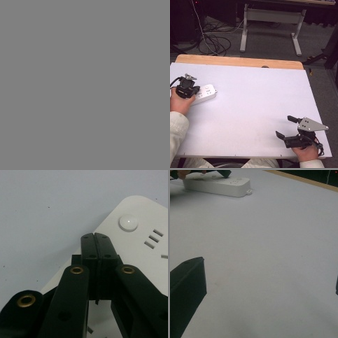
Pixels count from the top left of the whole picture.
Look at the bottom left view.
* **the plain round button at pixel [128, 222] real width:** 0.6 in
